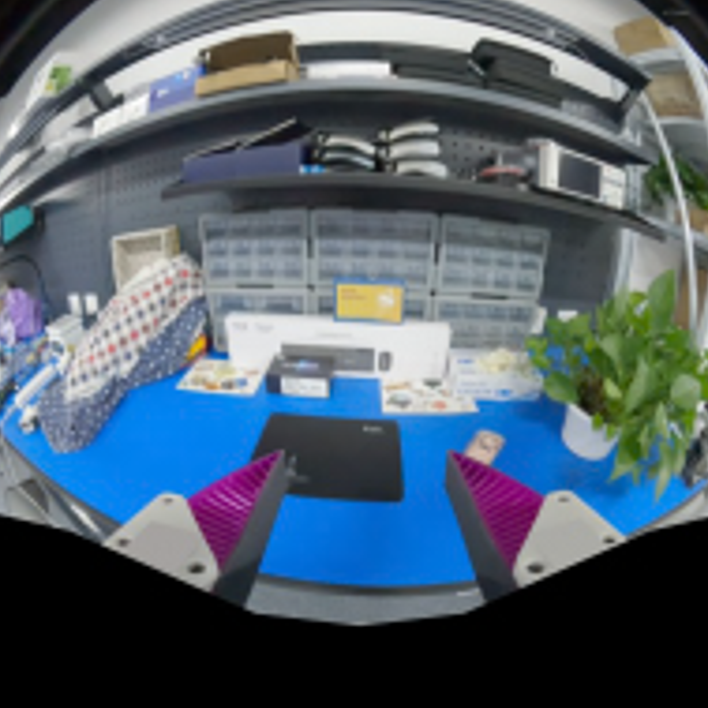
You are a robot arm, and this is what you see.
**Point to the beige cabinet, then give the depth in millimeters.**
I don't see any beige cabinet in this image.

